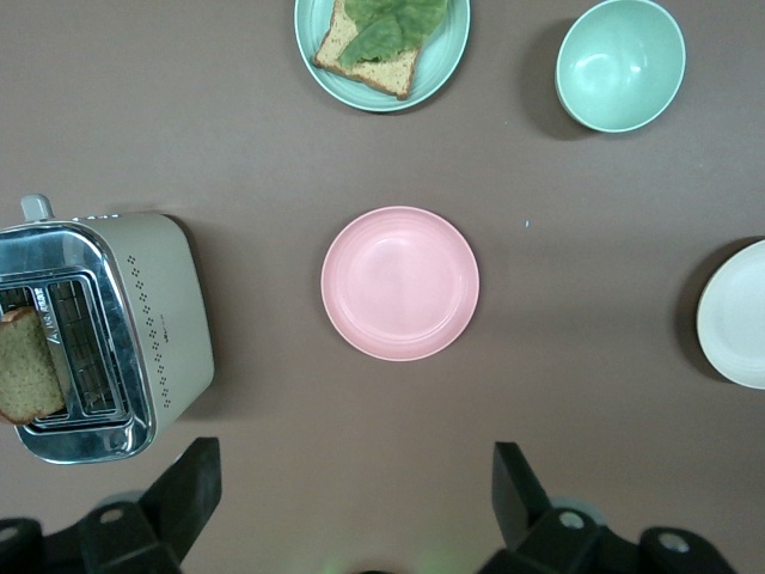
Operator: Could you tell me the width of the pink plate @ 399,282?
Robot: 20.1 centimetres
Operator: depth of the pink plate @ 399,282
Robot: 60.4 centimetres
